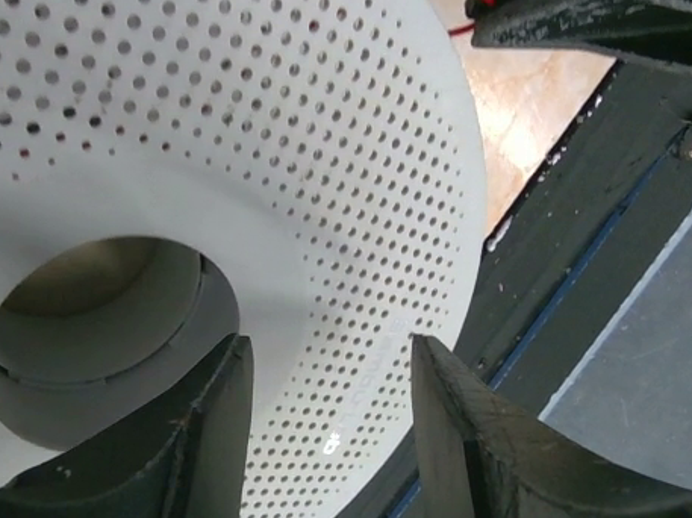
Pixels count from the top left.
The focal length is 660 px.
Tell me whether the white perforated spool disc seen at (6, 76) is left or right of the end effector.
left
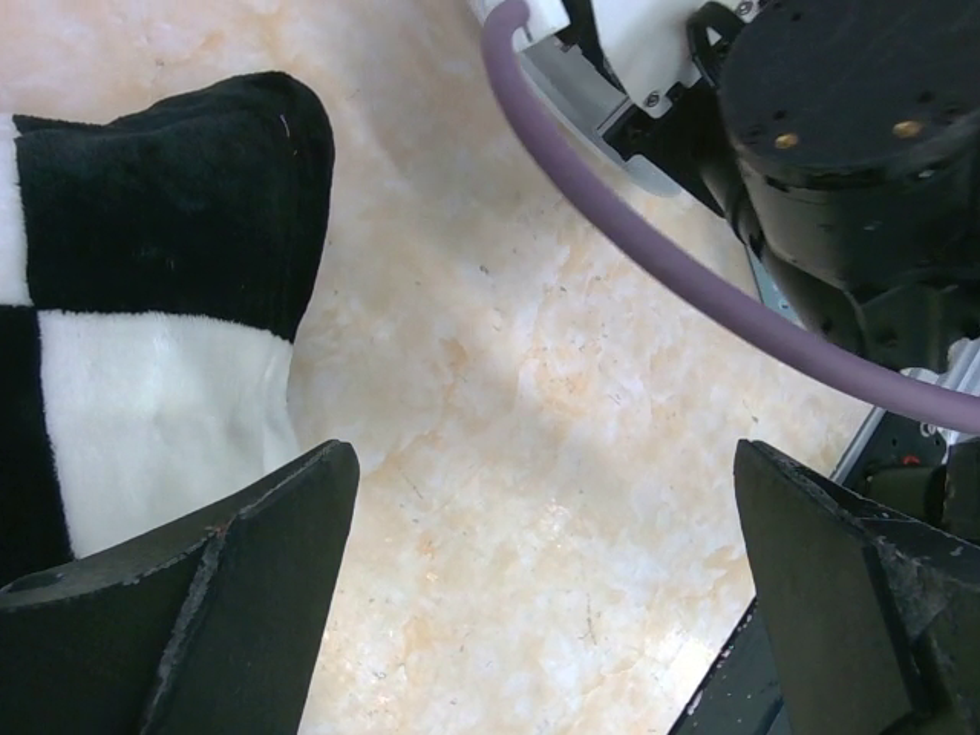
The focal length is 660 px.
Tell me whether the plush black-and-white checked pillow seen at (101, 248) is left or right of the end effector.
left
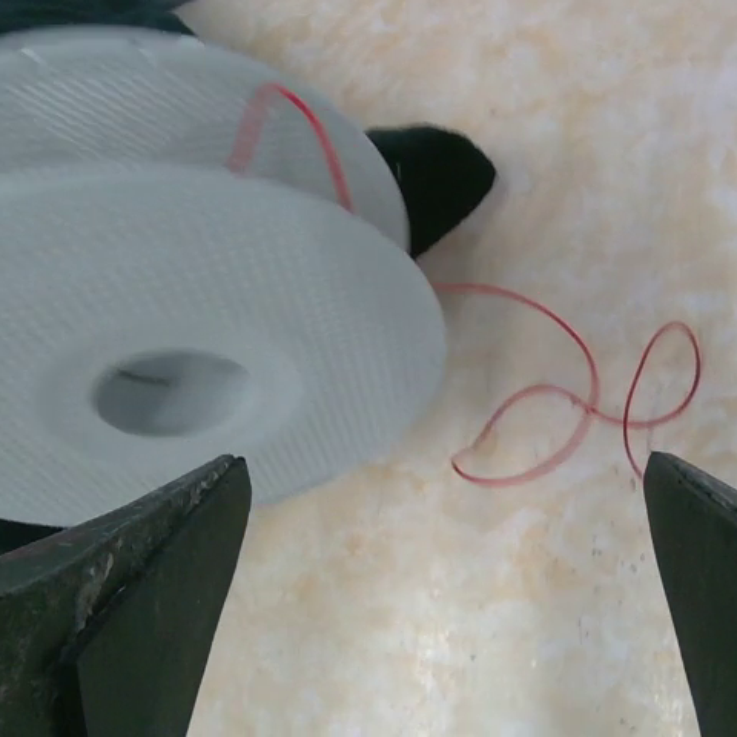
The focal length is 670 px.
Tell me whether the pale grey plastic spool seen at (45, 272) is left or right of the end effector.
left
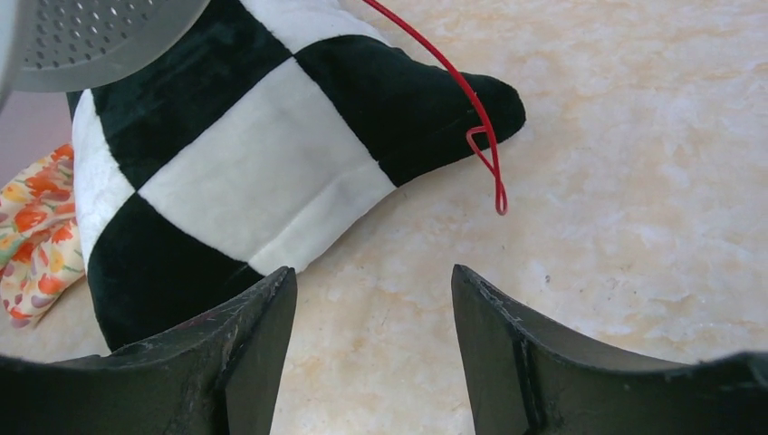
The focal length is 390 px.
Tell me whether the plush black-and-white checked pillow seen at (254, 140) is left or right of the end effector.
left
